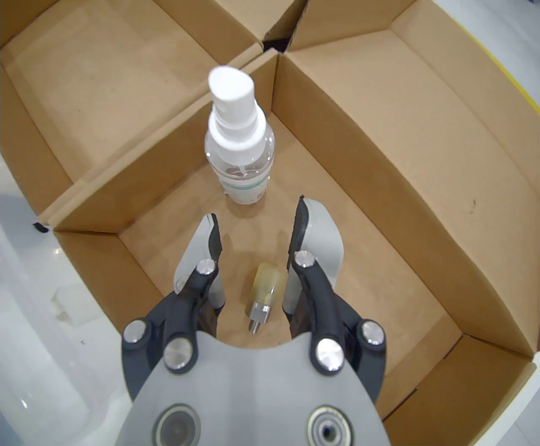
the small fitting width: 21 mm
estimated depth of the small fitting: 174 mm
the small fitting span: 63 mm
